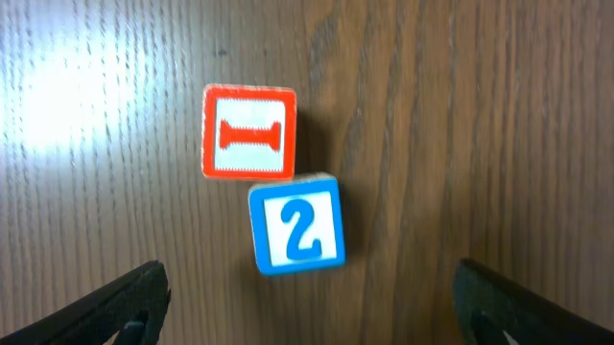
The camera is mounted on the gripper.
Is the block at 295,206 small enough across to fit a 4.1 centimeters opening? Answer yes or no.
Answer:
Yes.
